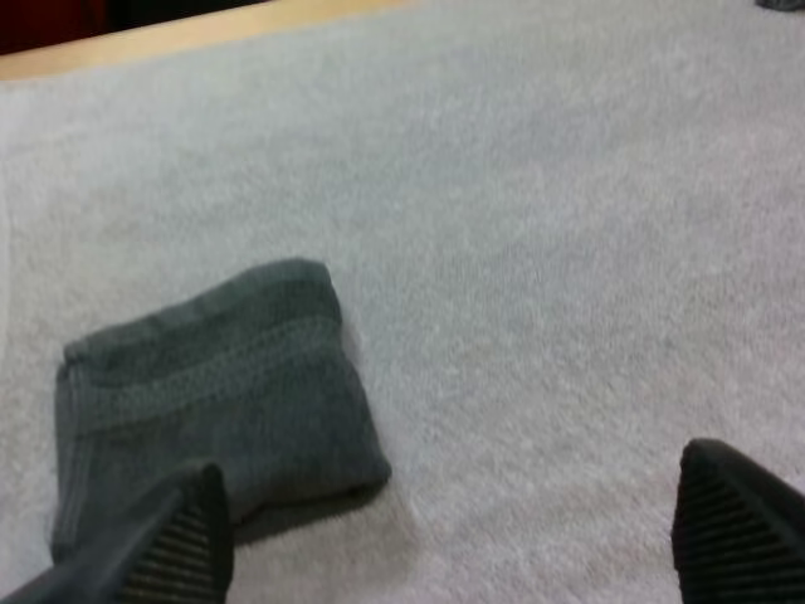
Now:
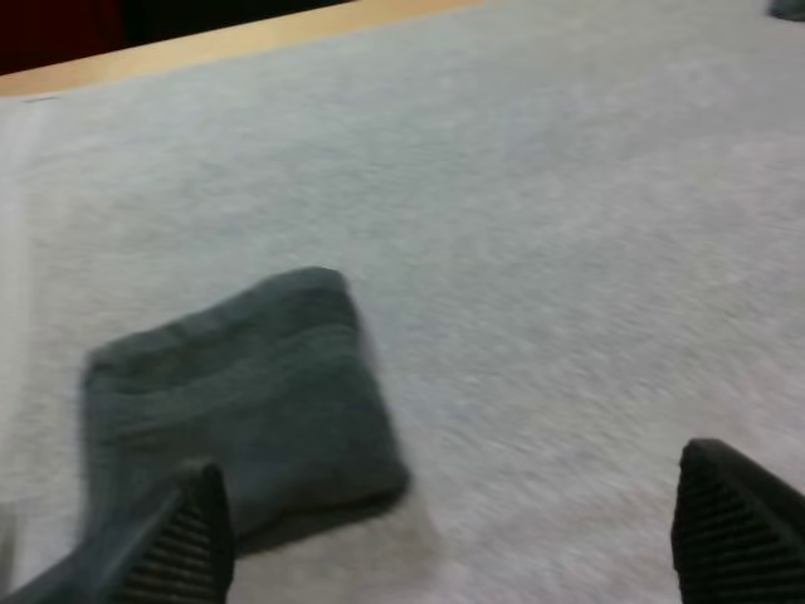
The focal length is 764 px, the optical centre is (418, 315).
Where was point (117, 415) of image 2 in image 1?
[96, 408]
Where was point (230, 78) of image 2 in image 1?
[213, 66]
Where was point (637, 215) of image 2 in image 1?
[620, 206]
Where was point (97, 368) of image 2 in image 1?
[73, 361]
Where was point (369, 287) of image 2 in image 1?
[351, 278]
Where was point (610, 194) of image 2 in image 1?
[594, 184]
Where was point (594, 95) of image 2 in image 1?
[579, 84]
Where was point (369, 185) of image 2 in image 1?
[352, 175]
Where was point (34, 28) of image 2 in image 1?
[19, 14]
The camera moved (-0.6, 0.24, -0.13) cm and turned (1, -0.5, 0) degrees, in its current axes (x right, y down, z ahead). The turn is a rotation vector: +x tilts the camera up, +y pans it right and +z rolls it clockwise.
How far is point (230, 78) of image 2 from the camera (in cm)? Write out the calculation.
Match in image 1: (213, 66)
Lens distortion: small
Without the rotation = (213, 66) rotated by (-1, 0.5, 0) degrees = (221, 81)
Shift in x = 221 - 230 = -9 px, too small to triangulate
Estimated depth ≈ 59.1 cm
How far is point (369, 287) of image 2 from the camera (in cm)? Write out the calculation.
Match in image 1: (351, 278)
Lens distortion: small
Without the rotation = (351, 278) rotated by (-1, 0.5, 0) degrees = (358, 291)
Shift in x = 358 - 369 = -11 px
Pixels from centre = 358 - 418 = -60 px
Depth = (focal length * move right - pixels from centre * move ahead) / shift = (764 * (-0.6) - (-60) * (-0.13)) / (-11) = (-458.4 - 7.8) / (-11) = -466.2 / (-11) = 42.4 cm
